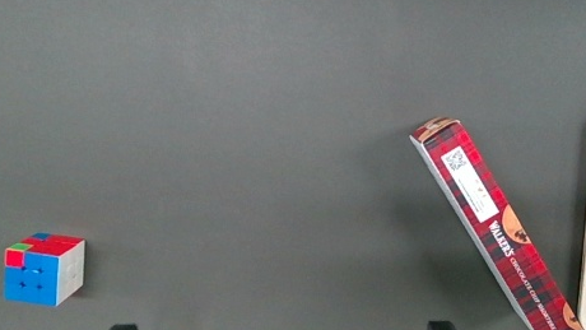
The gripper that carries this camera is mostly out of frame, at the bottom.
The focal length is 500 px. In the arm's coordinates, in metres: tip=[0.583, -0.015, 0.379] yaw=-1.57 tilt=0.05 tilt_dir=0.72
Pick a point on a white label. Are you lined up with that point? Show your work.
White label: pixel (455, 159)
Going straight down, the gripper lands at: (313, 169)
Error right in the image ~ 0.131 m
Error up in the image ~ 0.018 m
Image right, in the arm's axes = (cos(yaw), sin(yaw)) = (cos(-1.57), sin(-1.57)) = (0.001, -1.000)
Image up, in the arm's axes = (-sin(yaw), cos(yaw)) = (1.000, 0.001)
Move = error right * image right + error up * image up = 0.131 * (0.001, -1.000) + 0.018 * (1.000, 0.001) = (0.018, -0.131) m
Target = tip + move = (0.583, -0.015) + (0.018, -0.131) = (0.601, -0.146) m
Distance to move = sqrt(0.018**2 + (-0.131)**2) = 0.132 m
Lined up (within 0.02 m)? 0.132 >= 0.02, so no
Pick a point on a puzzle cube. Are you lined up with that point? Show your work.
Puzzle cube: pixel (45, 264)
Going straight down, the gripper lands at: (313, 169)
Error right in the image ~ -0.261 m
Error up in the image ~ -0.081 m
Image right, in the arm's axes = (cos(yaw), sin(yaw)) = (cos(-1.57), sin(-1.57)) = (0.001, -1.000)
Image up, in the arm's axes = (-sin(yaw), cos(yaw)) = (1.000, 0.001)
Move = error right * image right + error up * image up = -0.261 * (0.001, -1.000) + (-0.081) * (1.000, 0.001) = (-0.081, 0.261) m
Target = tip + move = (0.583, -0.015) + (-0.081, 0.261) = (0.502, 0.246) m
Distance to move = sqrt((-0.081)**2 + 0.261**2) = 0.273 m
Lined up (within 0.02 m)? 0.273 >= 0.02, so no
